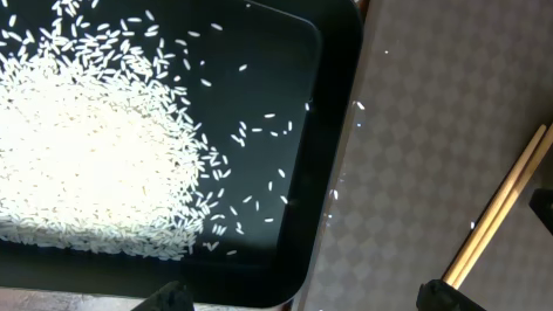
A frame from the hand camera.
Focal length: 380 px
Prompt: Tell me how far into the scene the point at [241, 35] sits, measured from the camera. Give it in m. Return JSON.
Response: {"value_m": 0.236}

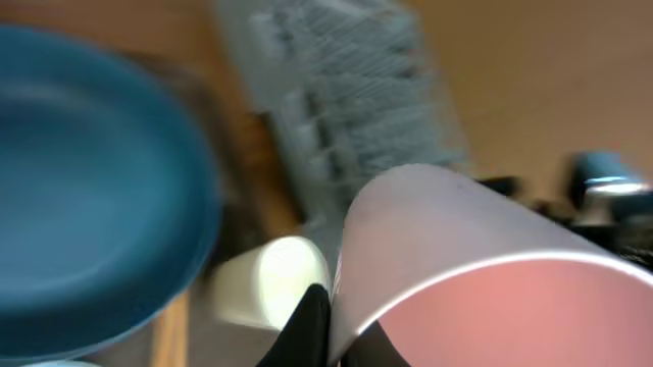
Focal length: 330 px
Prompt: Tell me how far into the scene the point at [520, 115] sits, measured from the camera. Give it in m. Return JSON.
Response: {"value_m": 0.688}

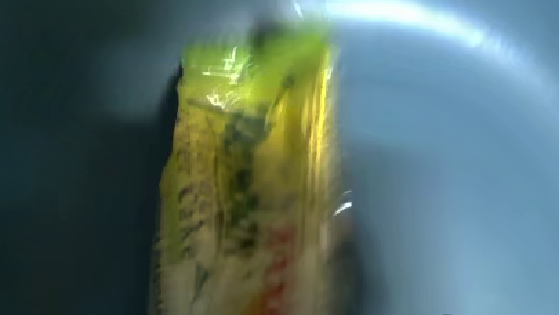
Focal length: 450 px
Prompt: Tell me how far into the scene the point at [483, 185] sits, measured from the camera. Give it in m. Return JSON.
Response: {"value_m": 0.123}

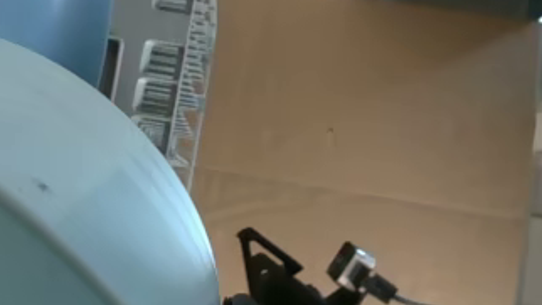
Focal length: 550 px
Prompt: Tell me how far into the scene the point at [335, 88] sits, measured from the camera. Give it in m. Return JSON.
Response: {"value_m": 1.155}

